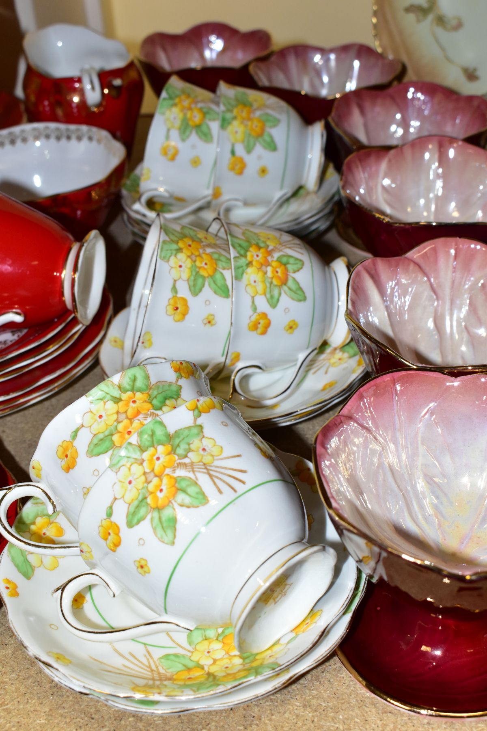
the red lustre bowl at (323, 75) estimated length:
9 cm
the teacup handle at (108, 634) estimated length:
5 cm
the white teacup at (201, 534) width (real):
8 cm
the teacup handle at (108, 634)-the red lustre bowl at (323, 75) closer to camera:
the teacup handle
real distance the red lustre bowl at (323, 75) to the white teacup at (201, 534):
44 cm
